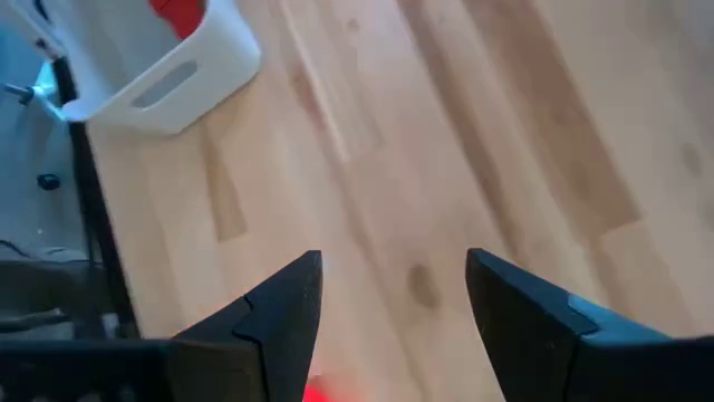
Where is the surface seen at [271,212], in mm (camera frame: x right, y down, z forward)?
(-76, 9, 296)

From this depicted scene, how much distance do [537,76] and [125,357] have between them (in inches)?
11.16

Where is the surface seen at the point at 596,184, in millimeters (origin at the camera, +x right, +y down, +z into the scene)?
(156, -12, 242)

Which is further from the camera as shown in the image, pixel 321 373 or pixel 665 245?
pixel 321 373

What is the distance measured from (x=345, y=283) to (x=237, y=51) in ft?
0.632

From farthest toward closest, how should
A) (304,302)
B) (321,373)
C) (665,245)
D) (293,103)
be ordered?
(293,103), (321,373), (665,245), (304,302)

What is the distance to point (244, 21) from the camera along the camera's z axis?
313 mm

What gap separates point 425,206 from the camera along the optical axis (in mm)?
267

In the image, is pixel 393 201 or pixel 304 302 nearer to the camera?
pixel 304 302

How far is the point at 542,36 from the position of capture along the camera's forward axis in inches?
10.06

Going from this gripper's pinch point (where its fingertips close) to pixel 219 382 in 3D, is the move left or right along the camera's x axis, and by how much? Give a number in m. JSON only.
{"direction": "left", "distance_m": 0.029}

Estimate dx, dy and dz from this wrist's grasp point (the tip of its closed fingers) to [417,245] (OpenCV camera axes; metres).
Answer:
(0.029, 0.013, 0.158)

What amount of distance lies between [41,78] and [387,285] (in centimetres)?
171.5

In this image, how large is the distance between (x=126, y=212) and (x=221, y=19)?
0.202 meters

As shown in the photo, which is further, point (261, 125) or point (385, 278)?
point (261, 125)

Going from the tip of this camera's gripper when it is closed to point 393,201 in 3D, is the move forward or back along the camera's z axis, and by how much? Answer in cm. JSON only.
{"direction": "forward", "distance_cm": 16.4}

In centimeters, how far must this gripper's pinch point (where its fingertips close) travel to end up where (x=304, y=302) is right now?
3.7

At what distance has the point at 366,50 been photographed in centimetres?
28.7

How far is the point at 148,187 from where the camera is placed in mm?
327

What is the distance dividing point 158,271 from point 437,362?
0.247m

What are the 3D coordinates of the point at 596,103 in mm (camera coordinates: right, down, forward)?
(158, -67, 245)

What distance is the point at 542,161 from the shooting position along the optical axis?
0.251 m

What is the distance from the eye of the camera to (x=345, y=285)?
0.911 ft

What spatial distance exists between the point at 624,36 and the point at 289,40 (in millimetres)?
248

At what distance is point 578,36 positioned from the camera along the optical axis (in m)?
0.250

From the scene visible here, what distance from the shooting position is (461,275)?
25.8 centimetres

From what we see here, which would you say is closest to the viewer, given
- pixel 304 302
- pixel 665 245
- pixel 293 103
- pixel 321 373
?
pixel 304 302
